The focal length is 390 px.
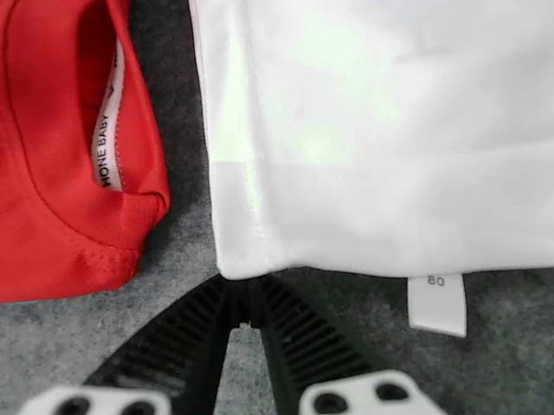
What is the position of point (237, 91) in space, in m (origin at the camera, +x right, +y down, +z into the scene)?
(-0.010, -0.038, 0.132)

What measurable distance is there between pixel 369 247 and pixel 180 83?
9.6 cm

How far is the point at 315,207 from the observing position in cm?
12.4

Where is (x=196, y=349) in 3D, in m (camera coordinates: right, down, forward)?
(-0.016, 0.033, 0.090)

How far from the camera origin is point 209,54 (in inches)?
5.36

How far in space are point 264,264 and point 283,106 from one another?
52 millimetres

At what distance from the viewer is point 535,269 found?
125 millimetres

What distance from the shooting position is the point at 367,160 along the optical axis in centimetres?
12.5

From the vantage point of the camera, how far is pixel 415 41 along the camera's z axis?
12.7 centimetres

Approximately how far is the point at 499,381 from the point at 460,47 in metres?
0.106

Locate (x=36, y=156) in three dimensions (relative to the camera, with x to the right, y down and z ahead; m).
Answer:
(-0.078, -0.016, 0.134)

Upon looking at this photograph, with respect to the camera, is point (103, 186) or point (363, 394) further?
point (103, 186)

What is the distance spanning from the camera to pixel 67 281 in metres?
0.130

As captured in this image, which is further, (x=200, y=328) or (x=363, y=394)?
(x=200, y=328)

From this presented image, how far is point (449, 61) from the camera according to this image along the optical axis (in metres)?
0.123

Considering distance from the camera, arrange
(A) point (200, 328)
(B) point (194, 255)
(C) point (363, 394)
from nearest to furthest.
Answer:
(C) point (363, 394)
(A) point (200, 328)
(B) point (194, 255)

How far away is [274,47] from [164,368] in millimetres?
106

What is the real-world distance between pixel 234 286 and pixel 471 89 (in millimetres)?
94

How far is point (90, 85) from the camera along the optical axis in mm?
137

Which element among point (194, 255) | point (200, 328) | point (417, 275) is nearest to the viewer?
point (200, 328)

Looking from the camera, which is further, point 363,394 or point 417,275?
point 417,275

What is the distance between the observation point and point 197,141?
15.0cm

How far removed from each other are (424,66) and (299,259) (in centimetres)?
7.3
